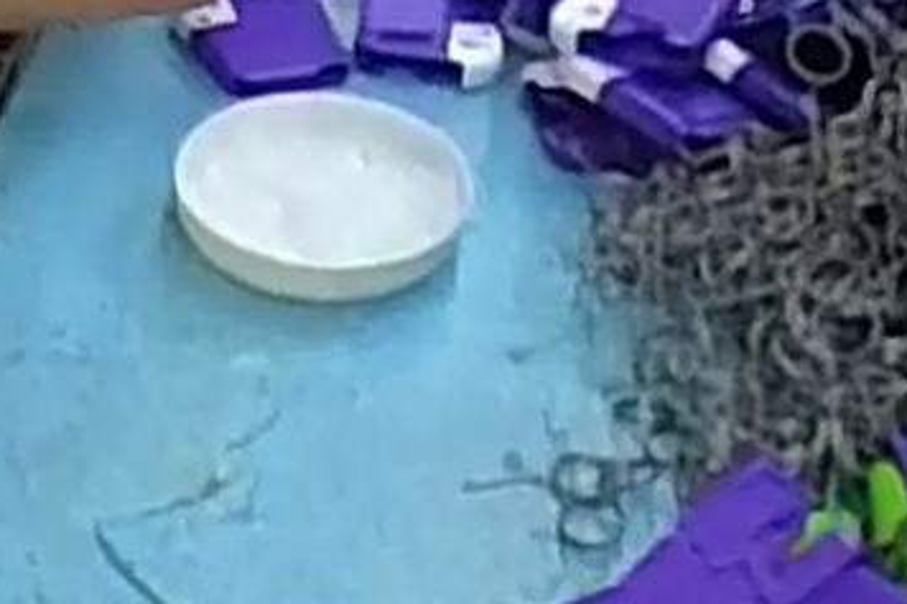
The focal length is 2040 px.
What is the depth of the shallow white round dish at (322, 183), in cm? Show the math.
Edge pixels: (173, 194), (474, 194)
Actual size ≈ 9.4 cm
Apparent size = 474 − 173 = 301 px
Depth = focal length × actual size / apparent size = 2040 × 9.4 / 301 = 63.7 cm
